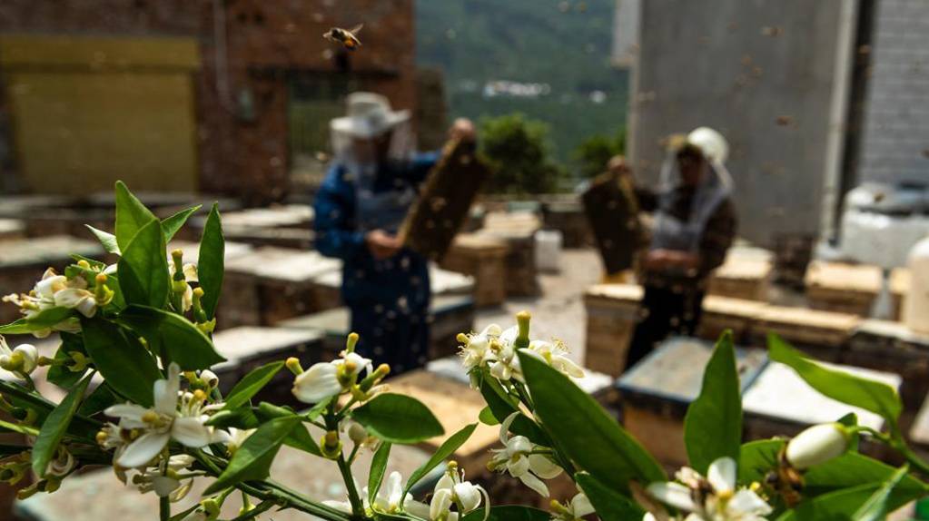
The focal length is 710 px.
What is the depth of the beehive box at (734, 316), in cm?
355.4
